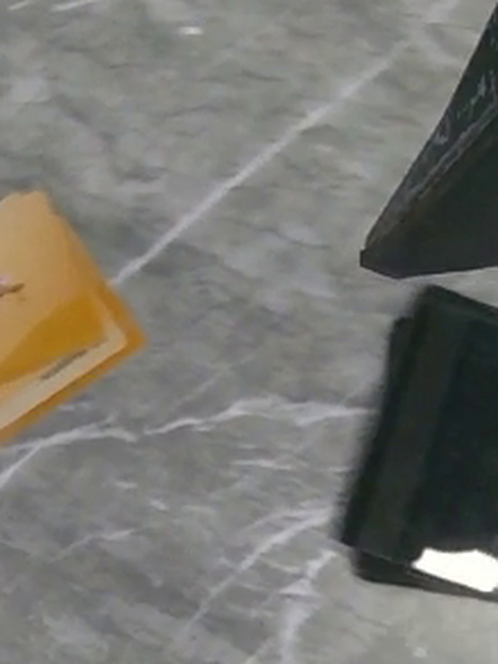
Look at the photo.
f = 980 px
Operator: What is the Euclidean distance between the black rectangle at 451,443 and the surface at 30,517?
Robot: ~142 mm
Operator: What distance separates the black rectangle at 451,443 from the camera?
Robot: The depth is 319 mm.
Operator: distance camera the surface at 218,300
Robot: The surface at 218,300 sits about 334 mm away.
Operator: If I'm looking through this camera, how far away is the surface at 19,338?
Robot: Its depth is about 324 mm.
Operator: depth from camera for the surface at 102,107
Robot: The surface at 102,107 sits about 345 mm away.
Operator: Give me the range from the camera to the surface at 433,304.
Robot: The camera is 327 mm from the surface at 433,304.
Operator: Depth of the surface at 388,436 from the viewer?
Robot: The camera is 319 mm from the surface at 388,436.
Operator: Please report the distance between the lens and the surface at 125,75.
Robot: Estimated at 347 mm.
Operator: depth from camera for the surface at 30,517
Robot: About 322 mm from the camera.
